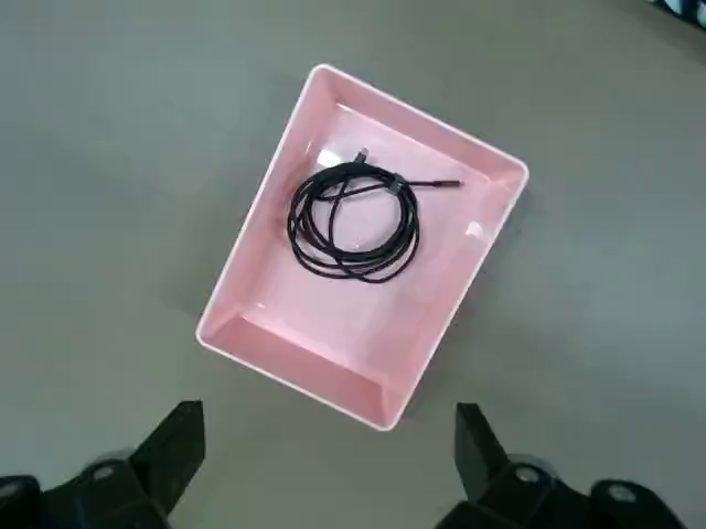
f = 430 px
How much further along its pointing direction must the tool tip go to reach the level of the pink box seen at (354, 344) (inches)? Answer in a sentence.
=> Ignoring sideways offset, the pink box seen at (354, 344) is ahead of the fingertips along the gripper's axis by 16 in.
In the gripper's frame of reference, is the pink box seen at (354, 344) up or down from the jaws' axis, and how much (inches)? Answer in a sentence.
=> The up/down move of the end effector in its own frame that lines it up with the pink box seen at (354, 344) is 4 in down.
